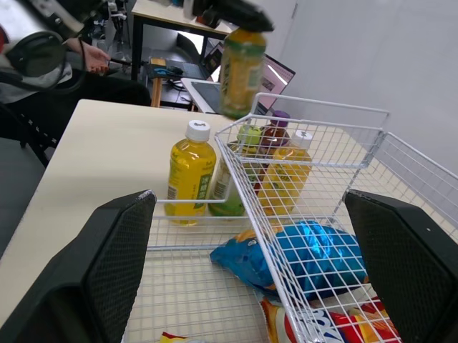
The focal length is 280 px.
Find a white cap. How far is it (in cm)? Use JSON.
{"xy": [197, 131], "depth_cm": 37.5}
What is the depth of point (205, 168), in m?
0.393
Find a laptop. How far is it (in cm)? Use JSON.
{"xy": [277, 76], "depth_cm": 119.0}
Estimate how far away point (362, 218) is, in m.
0.093
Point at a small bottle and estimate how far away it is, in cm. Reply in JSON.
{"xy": [248, 136], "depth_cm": 35.1}
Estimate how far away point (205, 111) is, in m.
1.090
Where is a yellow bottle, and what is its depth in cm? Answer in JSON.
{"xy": [193, 156], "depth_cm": 38.2}
